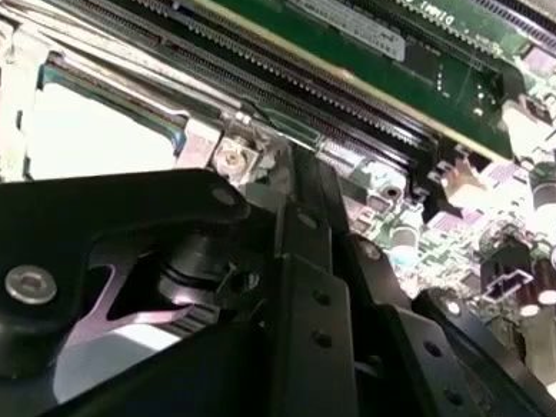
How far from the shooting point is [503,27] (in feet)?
0.40

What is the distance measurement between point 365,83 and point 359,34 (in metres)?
0.01

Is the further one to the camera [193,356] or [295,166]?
[295,166]

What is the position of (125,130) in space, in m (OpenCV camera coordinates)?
(-0.042, -0.021, 0.155)

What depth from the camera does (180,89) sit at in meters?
0.15

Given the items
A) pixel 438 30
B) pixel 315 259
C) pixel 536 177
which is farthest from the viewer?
pixel 536 177

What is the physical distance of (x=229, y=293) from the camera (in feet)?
0.36

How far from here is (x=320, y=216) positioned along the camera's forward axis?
0.12 meters

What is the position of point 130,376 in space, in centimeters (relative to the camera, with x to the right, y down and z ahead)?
(-1.8, 2.1, 7.0)

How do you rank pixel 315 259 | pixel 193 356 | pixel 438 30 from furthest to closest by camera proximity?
1. pixel 438 30
2. pixel 315 259
3. pixel 193 356

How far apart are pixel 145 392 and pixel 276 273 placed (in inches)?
1.30

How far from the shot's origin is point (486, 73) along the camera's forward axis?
12.5 centimetres

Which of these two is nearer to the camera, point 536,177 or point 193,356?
point 193,356

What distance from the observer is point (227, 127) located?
0.15 meters

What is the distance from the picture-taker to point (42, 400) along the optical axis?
0.07m

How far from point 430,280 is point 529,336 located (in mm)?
35

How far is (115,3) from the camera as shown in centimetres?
13.3

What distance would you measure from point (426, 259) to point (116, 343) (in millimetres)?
131

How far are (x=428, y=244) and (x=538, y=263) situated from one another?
0.03m

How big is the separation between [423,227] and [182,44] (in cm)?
8.6

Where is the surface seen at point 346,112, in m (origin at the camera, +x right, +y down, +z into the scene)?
(0.017, -0.024, 0.145)

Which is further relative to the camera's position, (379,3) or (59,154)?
(59,154)

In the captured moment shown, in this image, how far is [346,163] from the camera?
158 mm
